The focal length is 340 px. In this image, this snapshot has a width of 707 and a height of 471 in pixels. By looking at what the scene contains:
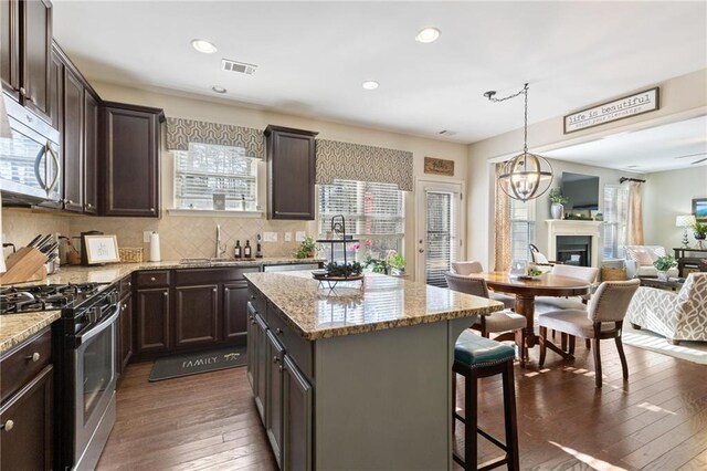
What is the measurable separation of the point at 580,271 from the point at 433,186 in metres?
2.56

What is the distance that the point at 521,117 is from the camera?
4.68 metres

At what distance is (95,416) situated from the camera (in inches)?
73.0

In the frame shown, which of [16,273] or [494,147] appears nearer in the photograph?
[16,273]

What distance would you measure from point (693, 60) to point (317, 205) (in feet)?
13.7

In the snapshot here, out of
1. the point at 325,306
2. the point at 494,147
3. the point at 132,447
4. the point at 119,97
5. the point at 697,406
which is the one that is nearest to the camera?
the point at 325,306

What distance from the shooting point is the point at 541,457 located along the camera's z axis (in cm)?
197

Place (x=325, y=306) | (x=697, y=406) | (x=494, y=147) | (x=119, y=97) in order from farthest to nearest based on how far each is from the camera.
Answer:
(x=494, y=147) → (x=119, y=97) → (x=697, y=406) → (x=325, y=306)

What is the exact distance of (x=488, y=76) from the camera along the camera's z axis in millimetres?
3455

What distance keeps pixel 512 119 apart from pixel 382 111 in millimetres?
1880

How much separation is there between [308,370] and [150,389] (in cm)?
224

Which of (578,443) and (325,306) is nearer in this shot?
(325,306)

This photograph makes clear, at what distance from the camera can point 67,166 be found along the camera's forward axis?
2.65 meters

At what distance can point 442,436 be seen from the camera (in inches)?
60.5

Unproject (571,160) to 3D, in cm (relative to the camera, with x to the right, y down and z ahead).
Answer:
(472, -161, 731)

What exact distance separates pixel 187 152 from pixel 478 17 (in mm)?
3352

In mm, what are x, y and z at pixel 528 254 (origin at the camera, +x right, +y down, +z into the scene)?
(3458, 382, 6680)

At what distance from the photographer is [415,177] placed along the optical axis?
5547 mm

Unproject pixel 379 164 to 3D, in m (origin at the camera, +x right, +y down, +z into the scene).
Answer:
(0.40, -1.09, 5.16)

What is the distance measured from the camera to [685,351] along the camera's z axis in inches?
144

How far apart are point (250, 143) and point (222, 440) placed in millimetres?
3270

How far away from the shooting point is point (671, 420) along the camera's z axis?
7.66 ft
